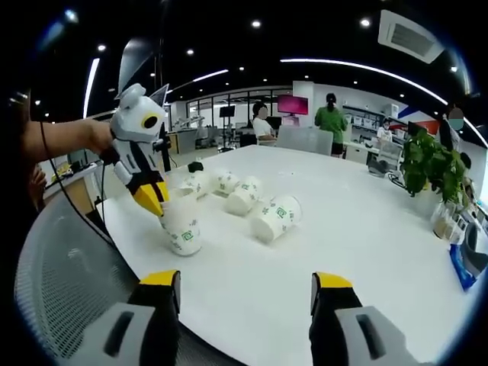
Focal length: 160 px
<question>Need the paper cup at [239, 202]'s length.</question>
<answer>Roughly 9.9 cm.</answer>
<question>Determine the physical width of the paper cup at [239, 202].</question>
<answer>Something like 5.7 cm.</answer>
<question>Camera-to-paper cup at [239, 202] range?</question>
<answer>I'd say 33.9 cm.</answer>
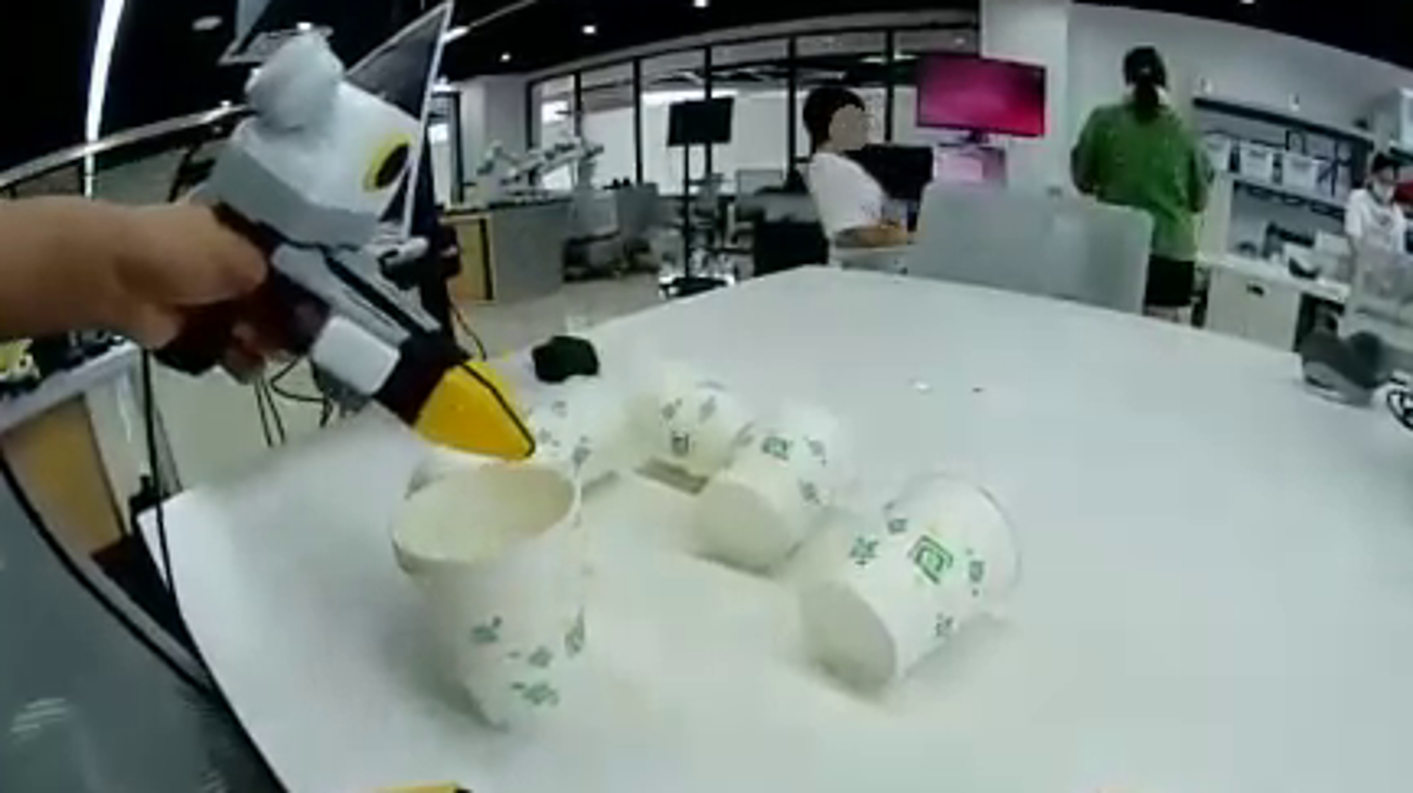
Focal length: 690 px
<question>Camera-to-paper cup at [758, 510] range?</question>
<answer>I'd say 33.7 cm.</answer>
